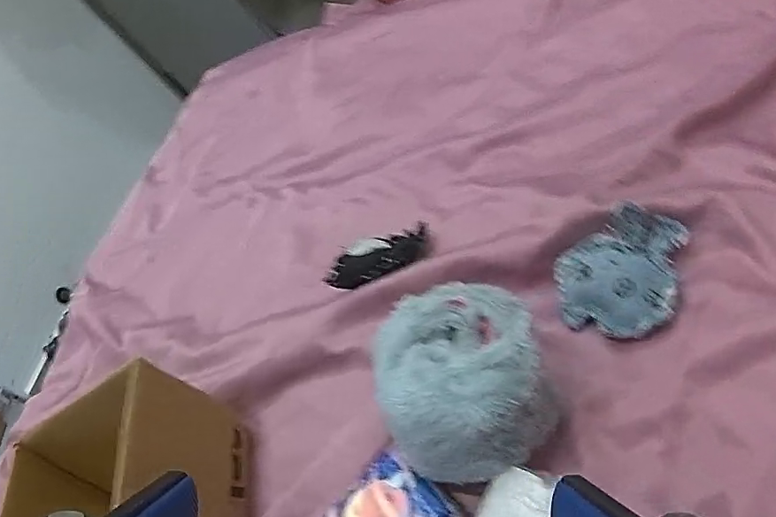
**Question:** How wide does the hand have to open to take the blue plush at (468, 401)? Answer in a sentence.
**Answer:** I'd put it at 7 centimeters.

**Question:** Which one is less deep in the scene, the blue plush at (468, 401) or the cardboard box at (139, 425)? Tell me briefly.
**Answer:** The blue plush, I think.

